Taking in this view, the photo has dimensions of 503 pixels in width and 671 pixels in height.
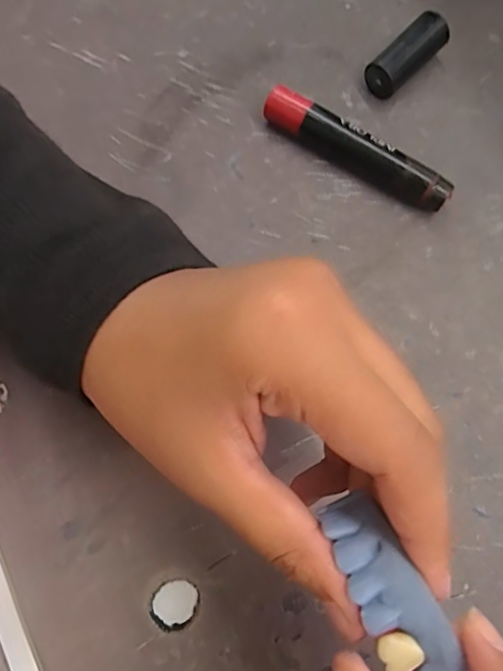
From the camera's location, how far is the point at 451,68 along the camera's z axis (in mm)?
242

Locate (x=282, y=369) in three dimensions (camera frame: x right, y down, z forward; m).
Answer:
(0.007, 0.007, 0.111)

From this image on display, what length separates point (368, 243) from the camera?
0.222 metres

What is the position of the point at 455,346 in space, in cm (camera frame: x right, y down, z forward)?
(8.7, 0.5, 21.0)

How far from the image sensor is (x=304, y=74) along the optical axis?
0.244 meters

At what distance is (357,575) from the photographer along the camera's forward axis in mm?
120

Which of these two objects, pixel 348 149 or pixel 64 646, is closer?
pixel 64 646

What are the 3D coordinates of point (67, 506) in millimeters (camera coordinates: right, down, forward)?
(-73, 68, 198)

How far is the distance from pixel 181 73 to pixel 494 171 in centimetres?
15.5

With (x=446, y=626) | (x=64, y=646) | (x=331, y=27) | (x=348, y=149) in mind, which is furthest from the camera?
(x=331, y=27)

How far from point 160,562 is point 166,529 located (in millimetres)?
12

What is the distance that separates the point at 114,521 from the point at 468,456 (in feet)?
0.470

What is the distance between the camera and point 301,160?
0.232 metres

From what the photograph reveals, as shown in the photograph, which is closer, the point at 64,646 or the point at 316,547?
the point at 316,547

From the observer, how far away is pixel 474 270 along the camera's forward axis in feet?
0.715

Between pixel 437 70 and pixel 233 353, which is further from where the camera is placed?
pixel 437 70

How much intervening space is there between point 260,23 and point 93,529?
9.67 inches

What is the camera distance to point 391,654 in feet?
0.374

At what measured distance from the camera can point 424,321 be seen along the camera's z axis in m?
0.213

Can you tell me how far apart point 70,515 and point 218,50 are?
22.4 cm

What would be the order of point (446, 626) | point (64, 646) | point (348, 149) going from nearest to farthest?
point (446, 626)
point (64, 646)
point (348, 149)

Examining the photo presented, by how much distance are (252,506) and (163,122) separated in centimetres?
18.7

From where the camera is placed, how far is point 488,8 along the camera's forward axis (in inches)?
9.97
